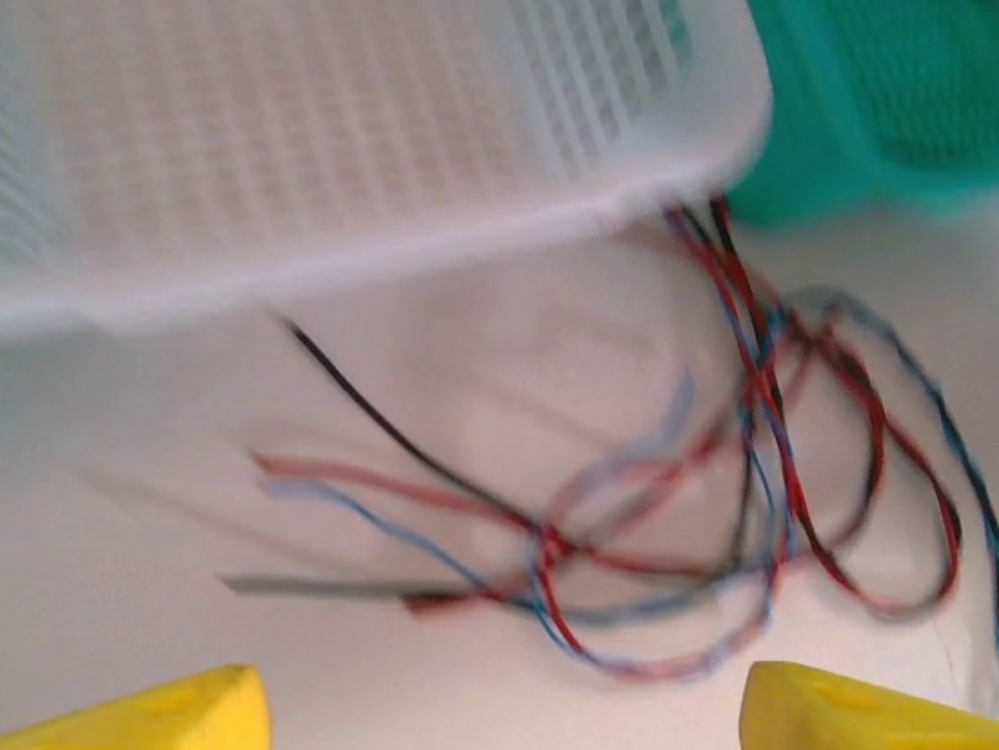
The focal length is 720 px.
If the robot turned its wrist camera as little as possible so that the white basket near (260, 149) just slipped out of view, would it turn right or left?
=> Right.
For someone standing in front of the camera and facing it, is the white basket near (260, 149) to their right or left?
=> Right.
